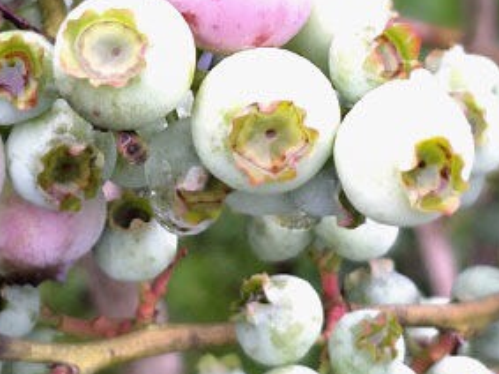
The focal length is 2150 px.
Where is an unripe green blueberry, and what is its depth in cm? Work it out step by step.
Pixel: (404, 152)
Opposite edges: (394, 224), (418, 69)
Size in pixels = sqrt((418 - 394)**2 + (224 - 69)**2) = 157 px
Physical size ~ 1.3 cm
Distance = focal length * physical size / size in pixels = 2150 * 1.3 / 157 = 17.8 cm
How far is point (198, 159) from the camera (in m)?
0.185
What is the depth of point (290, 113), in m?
0.178
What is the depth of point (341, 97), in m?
0.187
